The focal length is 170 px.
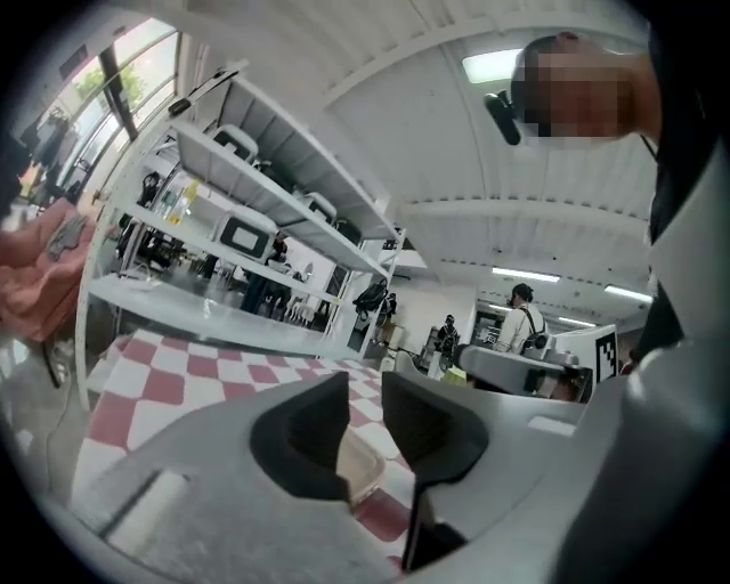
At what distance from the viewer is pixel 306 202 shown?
1261 millimetres

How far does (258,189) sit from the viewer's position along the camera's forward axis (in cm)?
96.0

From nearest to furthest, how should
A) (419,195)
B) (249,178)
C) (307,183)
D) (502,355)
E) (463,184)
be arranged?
1. (502,355)
2. (249,178)
3. (307,183)
4. (463,184)
5. (419,195)

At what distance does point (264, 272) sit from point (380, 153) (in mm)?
2352

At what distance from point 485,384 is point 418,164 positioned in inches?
110.80

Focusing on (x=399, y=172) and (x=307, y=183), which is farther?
(x=399, y=172)

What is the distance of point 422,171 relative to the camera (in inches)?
86.41

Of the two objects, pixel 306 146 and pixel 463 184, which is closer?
pixel 306 146

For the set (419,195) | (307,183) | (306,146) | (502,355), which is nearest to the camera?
(502,355)

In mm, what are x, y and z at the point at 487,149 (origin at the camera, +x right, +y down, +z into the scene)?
(1456, -1665, 1439)

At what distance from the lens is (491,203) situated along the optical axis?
213.7 centimetres

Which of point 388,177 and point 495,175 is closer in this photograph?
point 495,175

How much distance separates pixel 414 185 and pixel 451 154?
2.745 ft

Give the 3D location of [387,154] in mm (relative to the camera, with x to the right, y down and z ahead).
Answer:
(322, -1942, 2081)

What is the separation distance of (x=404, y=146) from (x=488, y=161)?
1.11 metres

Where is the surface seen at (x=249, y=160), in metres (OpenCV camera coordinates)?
(-0.777, -0.875, 0.864)

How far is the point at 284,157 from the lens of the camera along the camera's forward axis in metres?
1.19

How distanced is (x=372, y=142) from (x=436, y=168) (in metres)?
0.96

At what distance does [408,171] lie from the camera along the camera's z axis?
2276mm

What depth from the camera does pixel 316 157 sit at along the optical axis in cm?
113.3

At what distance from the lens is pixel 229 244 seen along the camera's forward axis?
2.532ft

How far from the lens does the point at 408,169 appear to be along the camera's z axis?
7.348 ft

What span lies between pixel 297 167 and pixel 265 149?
0.33m
